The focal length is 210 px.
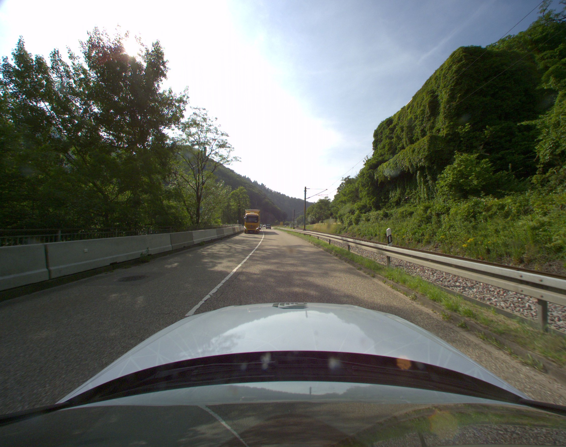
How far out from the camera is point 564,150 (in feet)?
29.9

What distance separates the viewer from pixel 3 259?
14.9ft

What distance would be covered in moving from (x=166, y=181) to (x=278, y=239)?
1158 cm

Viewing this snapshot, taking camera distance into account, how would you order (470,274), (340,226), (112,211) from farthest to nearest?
(340,226) → (112,211) → (470,274)

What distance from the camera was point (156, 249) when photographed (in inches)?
393

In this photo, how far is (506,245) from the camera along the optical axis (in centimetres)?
859

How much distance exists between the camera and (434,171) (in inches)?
816

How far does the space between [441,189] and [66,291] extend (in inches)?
804

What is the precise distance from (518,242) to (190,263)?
1295 cm

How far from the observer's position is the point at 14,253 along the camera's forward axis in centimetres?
476

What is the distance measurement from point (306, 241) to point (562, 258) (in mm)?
14019

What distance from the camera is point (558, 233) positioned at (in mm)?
7426

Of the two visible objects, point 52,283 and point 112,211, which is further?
point 112,211

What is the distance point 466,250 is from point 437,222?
4094 mm

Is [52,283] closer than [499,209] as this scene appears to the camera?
Yes

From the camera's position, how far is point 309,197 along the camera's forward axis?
35093 mm

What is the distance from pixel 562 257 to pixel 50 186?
17906 millimetres

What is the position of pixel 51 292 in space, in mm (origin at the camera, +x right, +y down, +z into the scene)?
(-5525, 1623, 4974)

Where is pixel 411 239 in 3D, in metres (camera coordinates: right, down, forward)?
(9.00, 1.21, 15.34)

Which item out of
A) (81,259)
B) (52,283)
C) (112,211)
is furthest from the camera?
(112,211)

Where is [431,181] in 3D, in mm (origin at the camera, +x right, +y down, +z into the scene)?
(13738, -3788, 20107)

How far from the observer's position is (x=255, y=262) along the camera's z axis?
8.66 metres

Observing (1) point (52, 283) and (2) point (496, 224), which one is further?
(2) point (496, 224)
